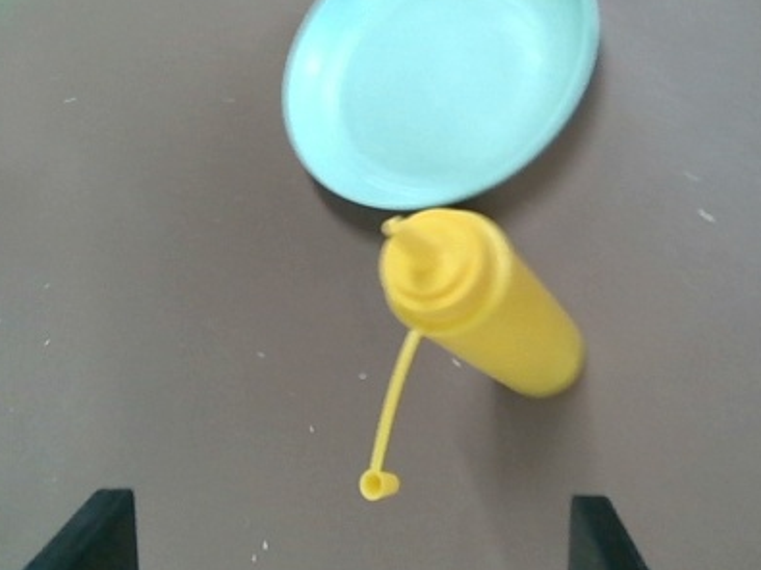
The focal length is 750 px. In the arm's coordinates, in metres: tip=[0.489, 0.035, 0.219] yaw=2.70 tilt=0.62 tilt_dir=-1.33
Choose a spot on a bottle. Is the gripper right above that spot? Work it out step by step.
Bottle: pixel (482, 309)
Where the gripper would land: (575, 507)
Offset right in the image ≈ 0.002 m
Offset up in the image ≈ 0.065 m
Image right, in the arm's axes = (cos(yaw), sin(yaw)) = (cos(2.70), sin(2.70)) = (-0.904, 0.427)
Image up, in the arm's axes = (-sin(yaw), cos(yaw)) = (-0.427, -0.904)
Move = offset right · image right + offset up · image up = 0.002 · (-0.904, 0.427) + 0.065 · (-0.427, -0.904) = (-0.030, -0.058) m
Goal = tip + move = (0.489, 0.035) + (-0.030, -0.058) = (0.459, -0.023) m
Distance to move = √((-0.030)² + (-0.058)²) = 0.065 m
Lined up (within 0.02 m)? 0.065 ≥ 0.02, so no
